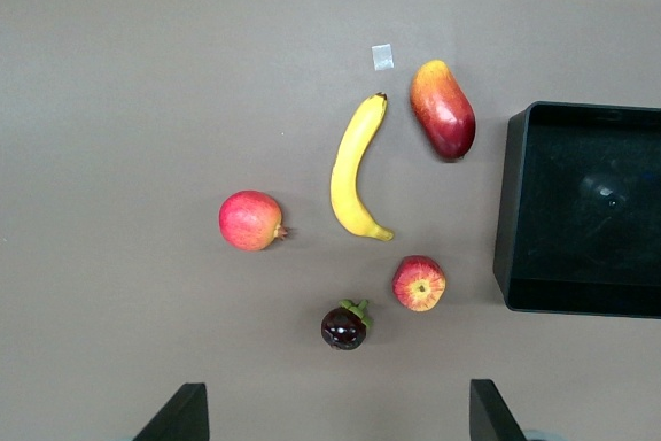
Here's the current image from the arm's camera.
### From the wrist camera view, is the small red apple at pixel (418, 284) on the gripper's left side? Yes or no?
no

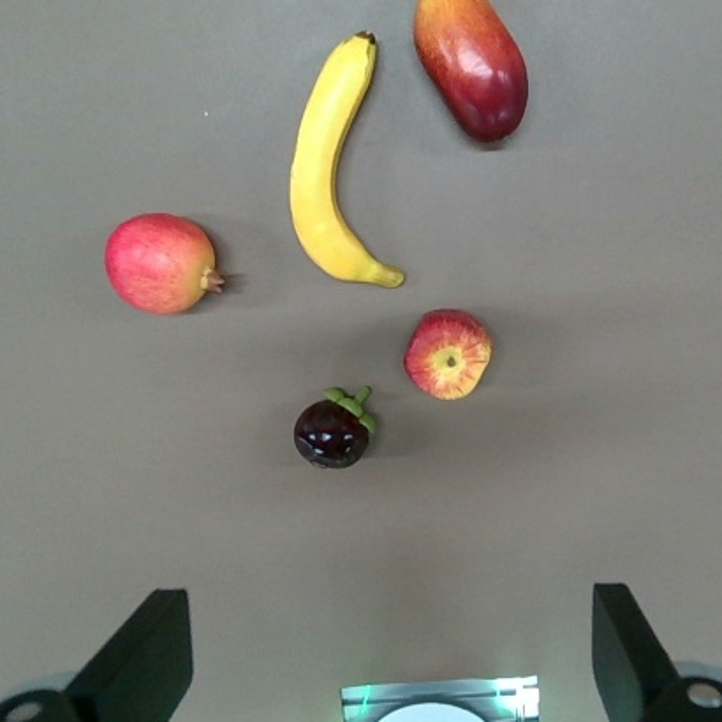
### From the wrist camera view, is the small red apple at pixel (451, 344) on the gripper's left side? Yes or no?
no

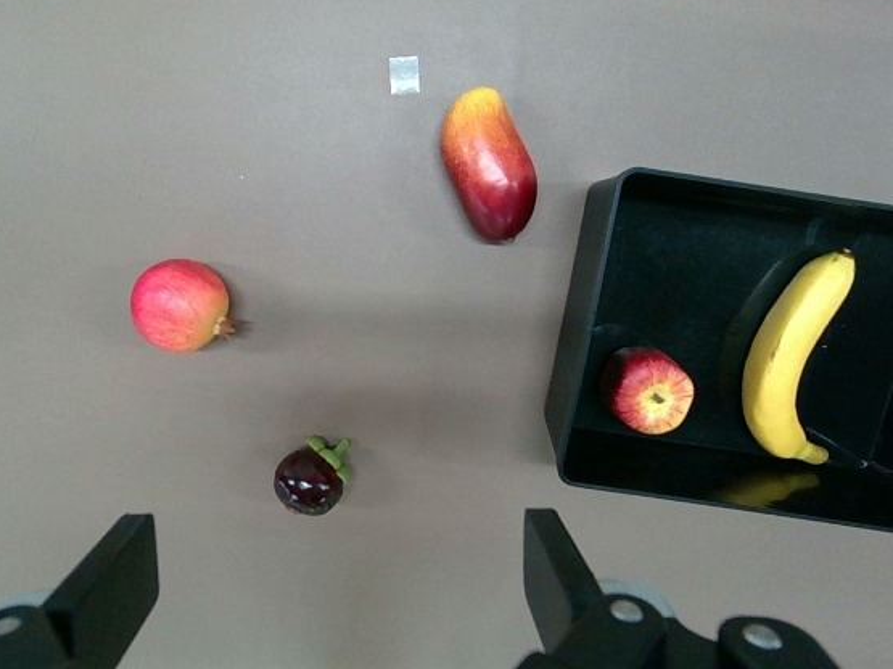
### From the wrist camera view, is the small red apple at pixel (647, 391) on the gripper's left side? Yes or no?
no

